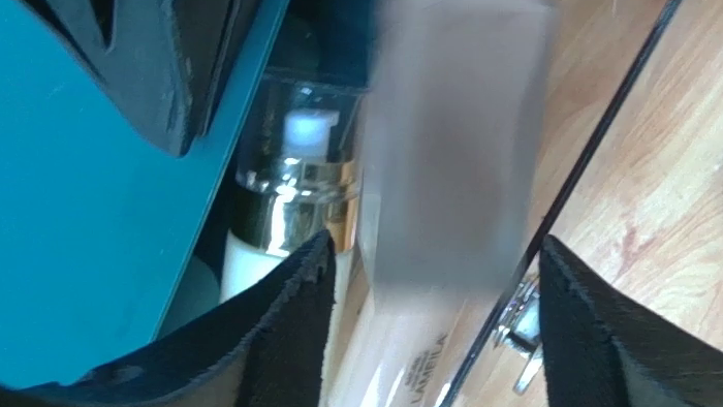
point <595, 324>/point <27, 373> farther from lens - Point <27, 373>.
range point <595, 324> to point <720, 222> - 21.2 centimeters.
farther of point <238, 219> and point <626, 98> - Point <626, 98>.
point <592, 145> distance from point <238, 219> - 15.7 centimeters.
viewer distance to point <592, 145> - 28.5 centimeters.
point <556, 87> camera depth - 29.0 centimeters.
